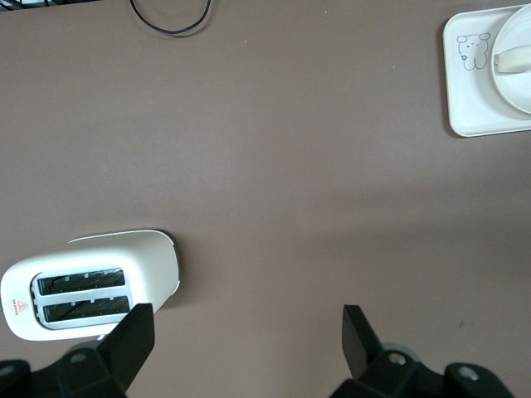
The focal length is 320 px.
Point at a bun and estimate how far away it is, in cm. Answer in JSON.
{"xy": [514, 60], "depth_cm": 57.6}
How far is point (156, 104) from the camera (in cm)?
59.8
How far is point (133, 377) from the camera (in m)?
0.13
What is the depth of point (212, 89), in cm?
59.5
